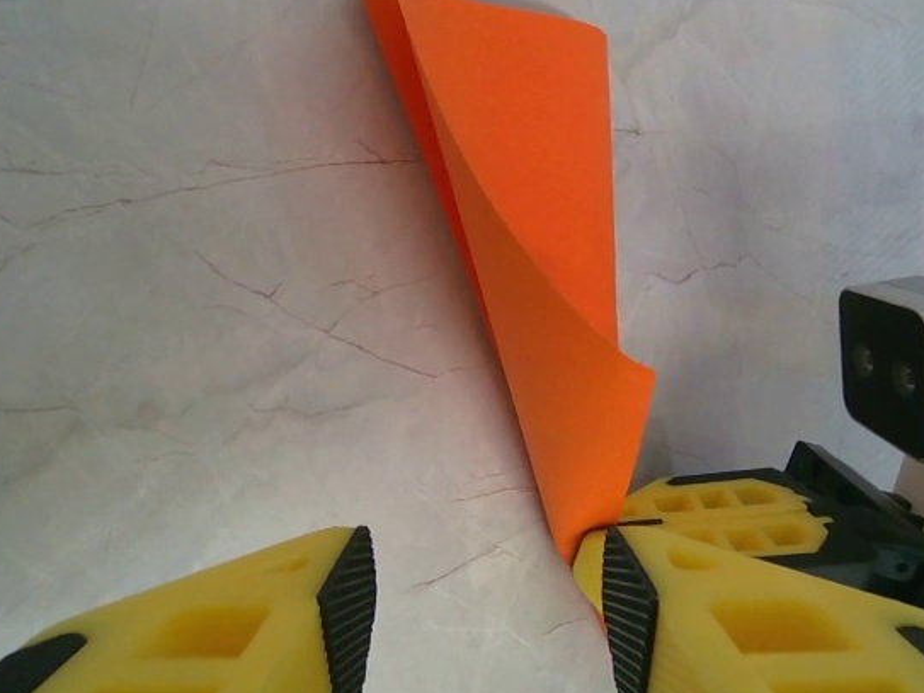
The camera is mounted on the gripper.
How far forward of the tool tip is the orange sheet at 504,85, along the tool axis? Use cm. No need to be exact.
11
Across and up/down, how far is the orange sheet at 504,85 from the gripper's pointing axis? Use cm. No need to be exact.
right: 1 / up: 5
